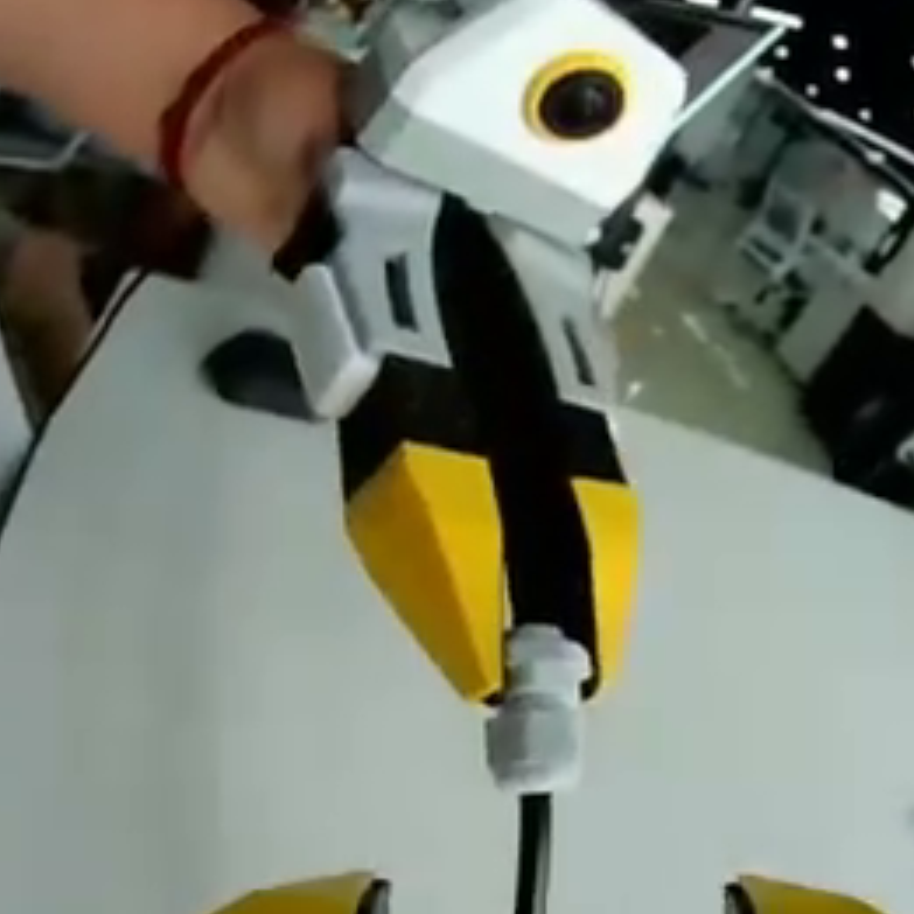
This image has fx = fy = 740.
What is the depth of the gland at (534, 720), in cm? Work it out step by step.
Physical size ≈ 3.1 cm
Opposite edges: (527, 794), (545, 627)
Size in the image = √((545 − 527)² + (794 − 627)²) = 168 px
Depth = focal length × physical size / size in the image = 740 × 3.1 / 168 = 13.7 cm
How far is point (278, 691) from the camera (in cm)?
31.3
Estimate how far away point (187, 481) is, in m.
0.377
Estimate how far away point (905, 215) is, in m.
4.089
